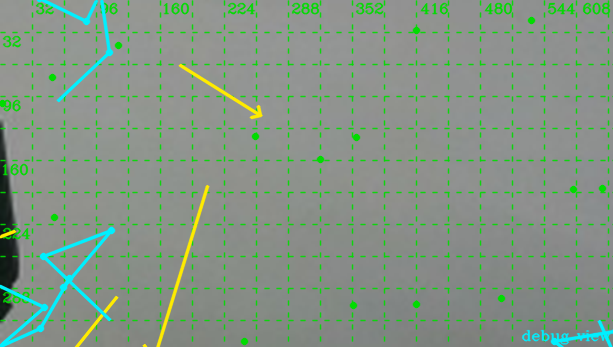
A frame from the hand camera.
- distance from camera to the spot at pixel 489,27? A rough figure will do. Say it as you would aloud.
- twenty-two centimetres
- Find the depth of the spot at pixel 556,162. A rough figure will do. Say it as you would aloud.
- nineteen centimetres
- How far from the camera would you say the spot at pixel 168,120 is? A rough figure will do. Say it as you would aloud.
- twenty centimetres
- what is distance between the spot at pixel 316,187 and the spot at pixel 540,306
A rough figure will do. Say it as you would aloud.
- six centimetres
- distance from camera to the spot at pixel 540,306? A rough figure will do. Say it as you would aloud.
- sixteen centimetres
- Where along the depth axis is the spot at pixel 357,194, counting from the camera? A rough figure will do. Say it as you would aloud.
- eighteen centimetres
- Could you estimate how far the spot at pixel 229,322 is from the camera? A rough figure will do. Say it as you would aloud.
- sixteen centimetres
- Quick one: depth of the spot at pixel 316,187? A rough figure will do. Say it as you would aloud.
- nineteen centimetres
